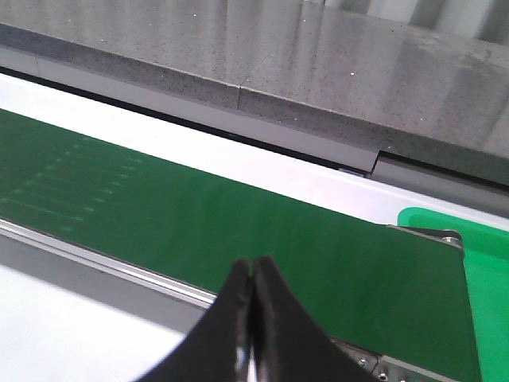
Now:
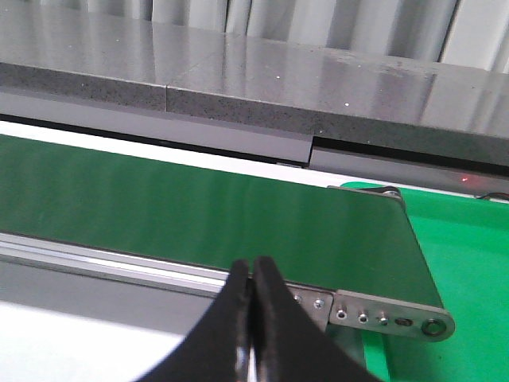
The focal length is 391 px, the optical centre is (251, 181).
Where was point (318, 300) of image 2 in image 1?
[363, 359]
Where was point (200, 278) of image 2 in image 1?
hidden
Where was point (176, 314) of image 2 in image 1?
hidden
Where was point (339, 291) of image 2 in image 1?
[384, 357]
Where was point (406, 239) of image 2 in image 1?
[457, 302]
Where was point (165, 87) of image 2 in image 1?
[239, 88]
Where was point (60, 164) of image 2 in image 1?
[143, 176]
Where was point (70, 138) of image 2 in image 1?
[147, 124]
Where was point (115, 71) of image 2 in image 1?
[193, 62]
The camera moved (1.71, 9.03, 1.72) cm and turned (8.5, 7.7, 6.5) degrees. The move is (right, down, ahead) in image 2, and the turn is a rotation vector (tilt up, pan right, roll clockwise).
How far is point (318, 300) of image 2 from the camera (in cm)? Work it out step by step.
Same point in image 1: (363, 359)
Lens distortion: small
Without the rotation = (363, 359) rotated by (-8.5, -7.7, -6.5) degrees = (338, 415)
Disparity in y = 415 - 300 = 115 px
Pixels from centre = 415 - 181 = 234 px
Depth = (focal length * move down - pixels from centre * move ahead) / disparity = (391 * 9.03 - 234 * 1.72) / 115 = (3530.73 - 402.48) / 115 = 3128.25 / 115 = 27.2 cm
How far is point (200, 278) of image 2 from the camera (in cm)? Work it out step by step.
Same point in image 1: hidden, so can't triangulate
Depth ≈ 27.8 cm
